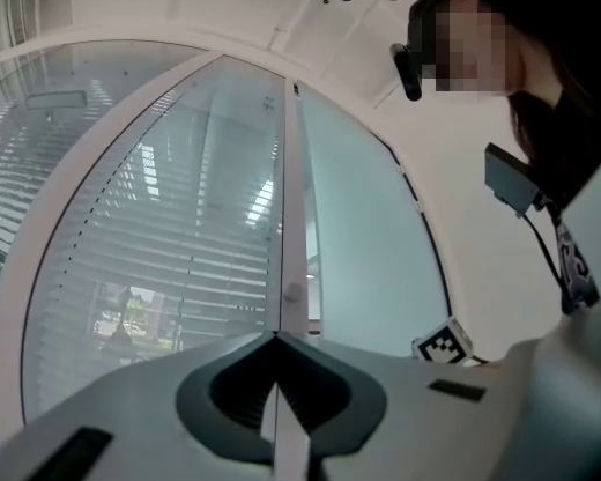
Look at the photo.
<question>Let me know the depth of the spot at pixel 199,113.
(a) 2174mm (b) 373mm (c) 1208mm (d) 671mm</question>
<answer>(b) 373mm</answer>
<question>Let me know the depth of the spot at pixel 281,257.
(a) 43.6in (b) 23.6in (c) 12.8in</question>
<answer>(c) 12.8in</answer>
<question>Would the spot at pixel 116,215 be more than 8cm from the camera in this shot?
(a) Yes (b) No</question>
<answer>(a) Yes</answer>
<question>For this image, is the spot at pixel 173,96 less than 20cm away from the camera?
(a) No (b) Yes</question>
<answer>(a) No</answer>
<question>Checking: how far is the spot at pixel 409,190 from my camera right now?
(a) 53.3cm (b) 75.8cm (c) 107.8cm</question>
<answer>(c) 107.8cm</answer>
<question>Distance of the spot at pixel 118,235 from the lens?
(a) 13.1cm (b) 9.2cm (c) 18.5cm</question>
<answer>(c) 18.5cm</answer>
